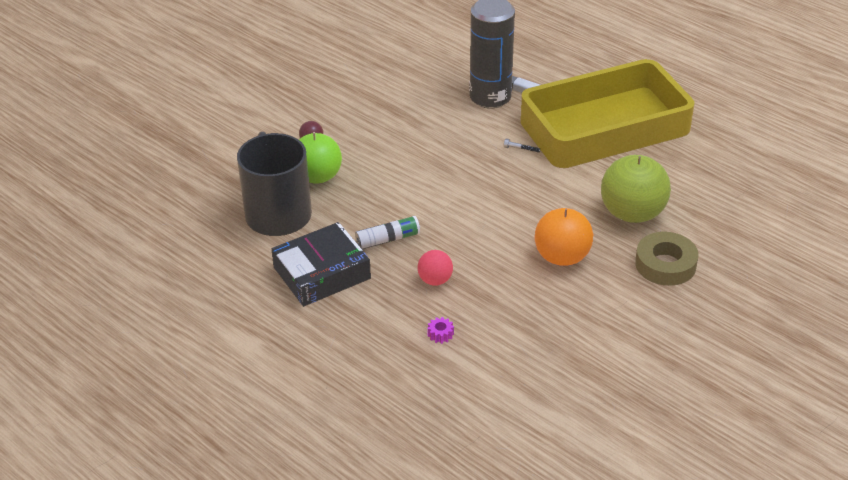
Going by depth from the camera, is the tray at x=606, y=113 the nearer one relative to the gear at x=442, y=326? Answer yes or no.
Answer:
no
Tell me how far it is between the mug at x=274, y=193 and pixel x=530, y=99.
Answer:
1.2 feet
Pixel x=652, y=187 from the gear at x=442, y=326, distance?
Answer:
0.9 feet
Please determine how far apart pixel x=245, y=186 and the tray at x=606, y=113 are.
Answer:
1.6 feet
